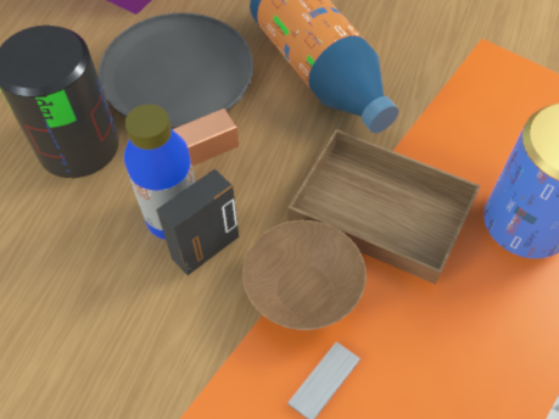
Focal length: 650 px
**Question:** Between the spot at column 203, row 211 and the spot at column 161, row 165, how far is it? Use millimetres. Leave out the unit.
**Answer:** 45

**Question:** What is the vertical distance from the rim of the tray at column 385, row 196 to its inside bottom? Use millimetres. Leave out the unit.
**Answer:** 18

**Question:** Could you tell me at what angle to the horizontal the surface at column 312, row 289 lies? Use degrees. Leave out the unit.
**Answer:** 0

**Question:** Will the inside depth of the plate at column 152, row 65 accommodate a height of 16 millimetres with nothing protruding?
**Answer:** no

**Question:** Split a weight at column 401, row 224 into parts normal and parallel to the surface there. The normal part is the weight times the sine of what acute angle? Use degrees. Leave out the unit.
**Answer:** 90

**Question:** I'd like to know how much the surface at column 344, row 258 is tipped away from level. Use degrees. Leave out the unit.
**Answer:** 46

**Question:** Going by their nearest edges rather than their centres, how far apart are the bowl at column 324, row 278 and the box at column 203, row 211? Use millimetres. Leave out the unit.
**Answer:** 25

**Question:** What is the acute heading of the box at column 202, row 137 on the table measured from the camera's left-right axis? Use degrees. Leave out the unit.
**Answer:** 28

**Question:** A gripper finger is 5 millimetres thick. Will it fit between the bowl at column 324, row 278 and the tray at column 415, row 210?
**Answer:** yes

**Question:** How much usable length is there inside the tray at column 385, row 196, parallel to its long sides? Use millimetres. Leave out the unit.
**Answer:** 129

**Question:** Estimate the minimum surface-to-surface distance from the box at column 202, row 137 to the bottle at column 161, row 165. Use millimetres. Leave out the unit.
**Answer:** 24

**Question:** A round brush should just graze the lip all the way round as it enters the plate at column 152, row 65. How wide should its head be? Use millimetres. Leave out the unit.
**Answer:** 143

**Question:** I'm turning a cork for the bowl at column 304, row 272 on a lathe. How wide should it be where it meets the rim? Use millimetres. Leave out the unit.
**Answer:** 93

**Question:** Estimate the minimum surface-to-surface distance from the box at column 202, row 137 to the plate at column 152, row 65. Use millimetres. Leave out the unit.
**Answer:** 7

